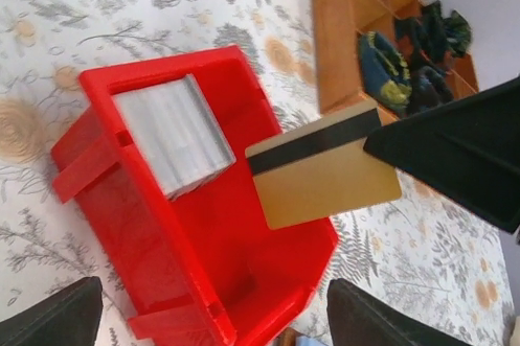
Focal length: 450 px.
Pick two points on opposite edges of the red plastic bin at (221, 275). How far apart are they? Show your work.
Actual span ≈ 18.2 cm
Edges: (118, 65), (269, 342)
Span in pixels = √((269 − 118)² + (342 − 65)²) = 315 px
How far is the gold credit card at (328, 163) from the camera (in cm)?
24.9
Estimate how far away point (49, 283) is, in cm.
24.1
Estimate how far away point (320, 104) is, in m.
0.47
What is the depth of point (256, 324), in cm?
27.1
